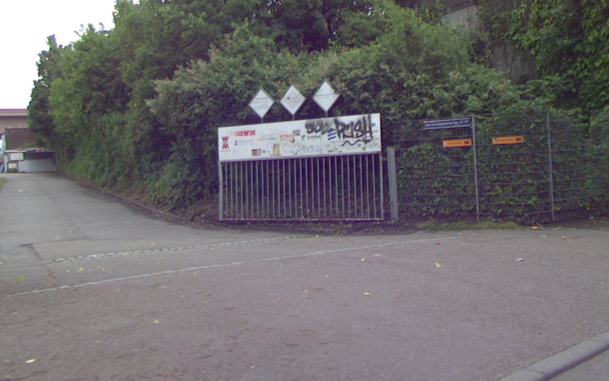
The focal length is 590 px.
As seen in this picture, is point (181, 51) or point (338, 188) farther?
point (181, 51)

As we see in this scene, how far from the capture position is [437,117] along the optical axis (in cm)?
1339

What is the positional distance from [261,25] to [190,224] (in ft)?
20.7

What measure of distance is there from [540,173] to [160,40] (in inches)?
560

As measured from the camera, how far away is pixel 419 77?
545 inches

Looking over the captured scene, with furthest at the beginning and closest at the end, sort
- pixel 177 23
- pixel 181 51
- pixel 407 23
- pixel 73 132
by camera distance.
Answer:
pixel 73 132 → pixel 181 51 → pixel 177 23 → pixel 407 23

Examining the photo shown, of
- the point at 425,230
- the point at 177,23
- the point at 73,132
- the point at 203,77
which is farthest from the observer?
the point at 73,132

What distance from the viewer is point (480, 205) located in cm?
1272

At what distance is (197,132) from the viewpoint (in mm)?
17348

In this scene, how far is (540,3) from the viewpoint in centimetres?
1712

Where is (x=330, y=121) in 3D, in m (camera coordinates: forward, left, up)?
(14.00, -0.59, 1.60)

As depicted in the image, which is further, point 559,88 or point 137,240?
point 559,88

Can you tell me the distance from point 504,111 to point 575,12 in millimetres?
5414

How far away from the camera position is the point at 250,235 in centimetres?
1286

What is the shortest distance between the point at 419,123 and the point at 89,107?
1835 cm

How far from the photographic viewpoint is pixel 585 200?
1310 cm

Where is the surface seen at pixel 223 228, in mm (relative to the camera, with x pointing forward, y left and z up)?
(14705, 2053, -921)

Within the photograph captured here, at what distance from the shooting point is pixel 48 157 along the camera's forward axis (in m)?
65.9

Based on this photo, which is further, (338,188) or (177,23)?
(177,23)

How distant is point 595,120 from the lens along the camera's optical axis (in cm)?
1580

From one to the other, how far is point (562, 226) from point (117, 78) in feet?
67.7

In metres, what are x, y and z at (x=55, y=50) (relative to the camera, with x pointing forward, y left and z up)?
(51.62, 23.01, 12.37)

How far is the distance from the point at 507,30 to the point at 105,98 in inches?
691
